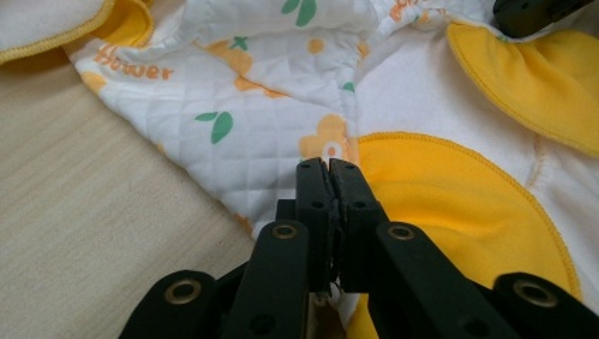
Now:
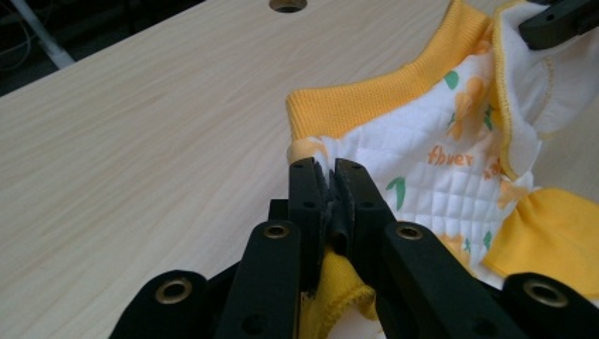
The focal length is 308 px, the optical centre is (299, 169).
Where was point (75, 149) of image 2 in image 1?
out of view
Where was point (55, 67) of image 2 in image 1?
out of view
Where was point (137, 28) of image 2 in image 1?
out of view
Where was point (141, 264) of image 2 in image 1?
out of view
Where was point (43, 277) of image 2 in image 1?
out of view
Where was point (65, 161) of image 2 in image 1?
out of view
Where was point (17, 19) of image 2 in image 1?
out of view
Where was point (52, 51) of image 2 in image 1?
out of view
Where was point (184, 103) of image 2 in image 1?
out of view
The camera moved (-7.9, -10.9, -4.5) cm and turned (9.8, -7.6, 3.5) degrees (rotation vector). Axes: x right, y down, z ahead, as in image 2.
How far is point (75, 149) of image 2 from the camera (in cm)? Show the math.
Match in image 1: out of view, so can't triangulate
Estimated depth ≈ 26.2 cm
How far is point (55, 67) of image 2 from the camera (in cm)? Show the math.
Match in image 1: out of view, so can't triangulate
Estimated depth ≈ 127.0 cm
